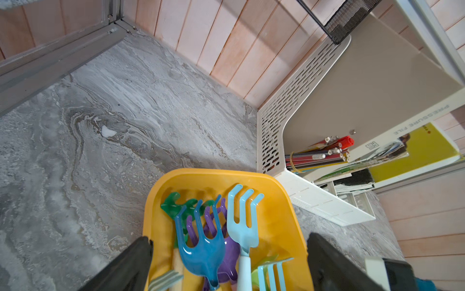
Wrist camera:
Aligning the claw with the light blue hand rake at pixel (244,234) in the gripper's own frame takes 2.3 centimeters right and 11.9 centimeters down.
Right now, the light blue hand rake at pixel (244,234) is 15.3 centimeters from the gripper tips.
